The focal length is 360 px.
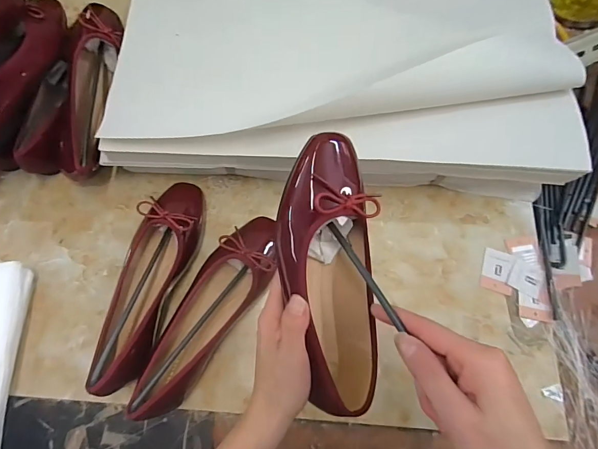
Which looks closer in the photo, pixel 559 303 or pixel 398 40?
pixel 559 303

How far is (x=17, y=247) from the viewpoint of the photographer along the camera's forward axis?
43.8cm

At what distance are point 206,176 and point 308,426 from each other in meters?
0.32

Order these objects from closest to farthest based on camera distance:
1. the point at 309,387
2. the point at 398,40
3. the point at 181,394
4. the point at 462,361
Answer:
the point at 462,361 < the point at 309,387 < the point at 181,394 < the point at 398,40

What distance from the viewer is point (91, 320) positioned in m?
0.41

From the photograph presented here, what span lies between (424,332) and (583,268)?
33.1cm

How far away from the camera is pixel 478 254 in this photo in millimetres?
457

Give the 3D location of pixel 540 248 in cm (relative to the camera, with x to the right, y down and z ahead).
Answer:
(30.2, 2.9, 46.2)

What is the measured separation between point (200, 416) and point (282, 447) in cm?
9.7

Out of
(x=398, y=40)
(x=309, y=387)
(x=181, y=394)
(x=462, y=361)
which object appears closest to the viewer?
(x=462, y=361)

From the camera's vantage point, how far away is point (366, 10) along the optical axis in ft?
1.59

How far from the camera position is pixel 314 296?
1.109ft

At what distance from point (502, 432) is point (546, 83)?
402mm

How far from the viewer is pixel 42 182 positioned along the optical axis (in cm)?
46.1

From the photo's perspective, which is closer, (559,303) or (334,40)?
(559,303)

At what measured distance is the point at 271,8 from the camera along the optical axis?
0.48 meters

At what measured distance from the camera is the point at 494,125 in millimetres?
470

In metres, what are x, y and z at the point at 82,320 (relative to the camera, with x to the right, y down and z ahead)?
(-0.256, 0.113, 0.413)

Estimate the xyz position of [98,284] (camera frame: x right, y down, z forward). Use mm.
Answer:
(-246, 73, 426)

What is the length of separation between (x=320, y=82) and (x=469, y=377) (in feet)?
1.39

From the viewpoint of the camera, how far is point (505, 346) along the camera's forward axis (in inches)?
16.79

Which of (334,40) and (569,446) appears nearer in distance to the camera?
(569,446)

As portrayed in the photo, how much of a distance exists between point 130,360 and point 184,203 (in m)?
0.18
